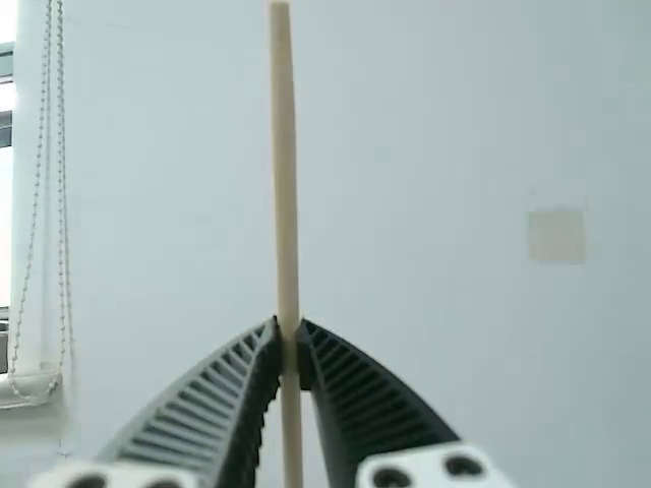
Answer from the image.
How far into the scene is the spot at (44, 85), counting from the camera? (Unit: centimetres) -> About 56.9 cm from the camera.
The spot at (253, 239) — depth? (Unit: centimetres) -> 52.5 cm from the camera.
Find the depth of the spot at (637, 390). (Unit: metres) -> Looks like 0.457 m.
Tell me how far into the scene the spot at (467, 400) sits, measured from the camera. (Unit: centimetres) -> The camera is 46.8 cm from the spot at (467, 400).
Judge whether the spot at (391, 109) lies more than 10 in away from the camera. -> Yes.
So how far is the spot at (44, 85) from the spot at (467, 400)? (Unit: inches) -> 24.2 in or so.
